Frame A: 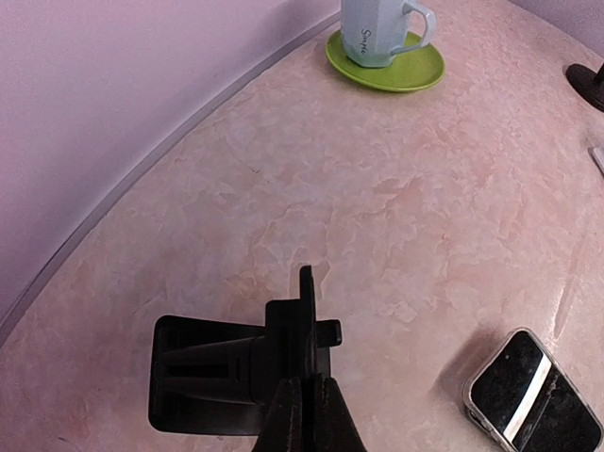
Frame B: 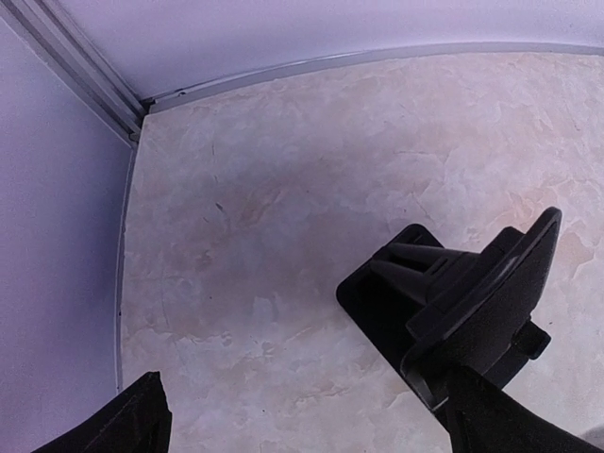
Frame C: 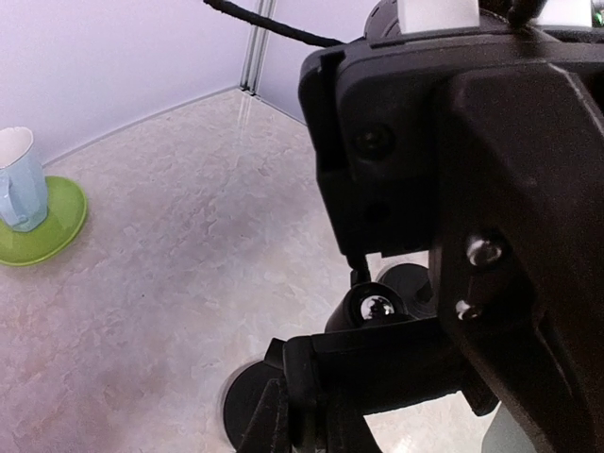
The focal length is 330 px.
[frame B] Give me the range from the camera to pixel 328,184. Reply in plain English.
In camera coordinates, pixel 328,184 has a depth of 229 mm.
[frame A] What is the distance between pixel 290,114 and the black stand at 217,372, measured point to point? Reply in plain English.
The vector from pixel 290,114 to the black stand at 217,372 has a length of 275 mm.
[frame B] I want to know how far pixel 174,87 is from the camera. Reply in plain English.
Pixel 174,87 appears at a camera distance of 317 mm.
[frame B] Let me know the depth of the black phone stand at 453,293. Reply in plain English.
Seen from the camera, the black phone stand at 453,293 lies at a depth of 85 mm.
